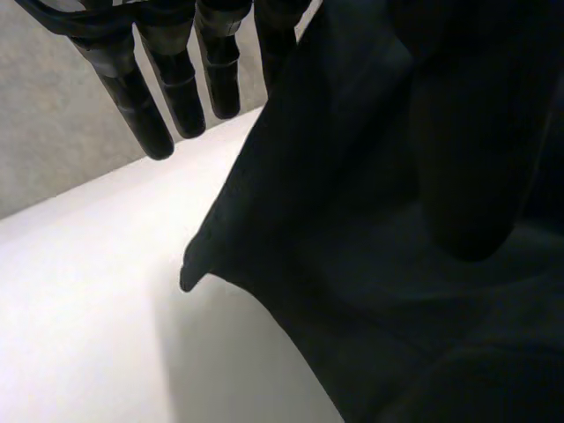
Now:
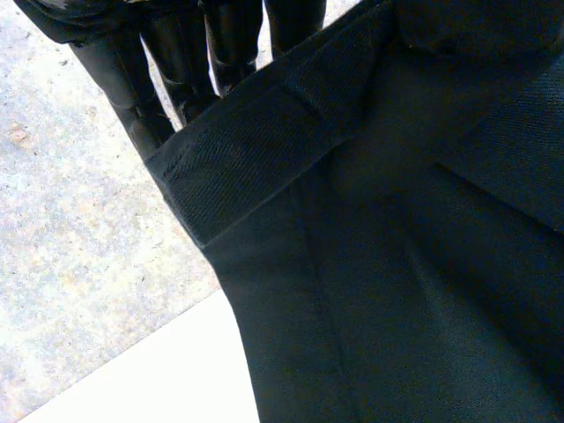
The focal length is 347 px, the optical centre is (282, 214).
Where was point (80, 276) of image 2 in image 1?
[51, 85]
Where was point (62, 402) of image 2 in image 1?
[35, 210]
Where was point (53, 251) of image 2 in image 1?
[18, 49]
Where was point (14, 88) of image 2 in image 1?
out of view
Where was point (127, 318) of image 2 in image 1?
[103, 143]
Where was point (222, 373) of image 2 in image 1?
[196, 185]
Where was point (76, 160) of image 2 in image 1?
out of view
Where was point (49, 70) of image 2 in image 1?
out of view
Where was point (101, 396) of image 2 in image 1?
[74, 204]
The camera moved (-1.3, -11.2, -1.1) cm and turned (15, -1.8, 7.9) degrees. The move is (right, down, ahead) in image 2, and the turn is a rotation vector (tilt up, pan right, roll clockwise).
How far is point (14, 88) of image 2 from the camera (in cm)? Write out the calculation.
In image 1: out of view, so can't triangulate
Estimated depth ≈ 54.3 cm
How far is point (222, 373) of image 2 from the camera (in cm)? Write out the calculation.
In image 1: (196, 185)
Lens distortion: small
Without the rotation = (196, 185) rotated by (-15, 1.8, -7.9) degrees = (209, 288)
Disparity in y = 288 - 373 = -85 px
Pixels from centre = 288 - 214 = 74 px
Depth = (focal length · move down - pixels from centre · move ahead) / disparity = (347 · (-11.2) - 74 · (-1.1)) / (-85) = (-3886.4 - (-81.4)) / (-85) = -3805 / (-85) = 44.8 cm
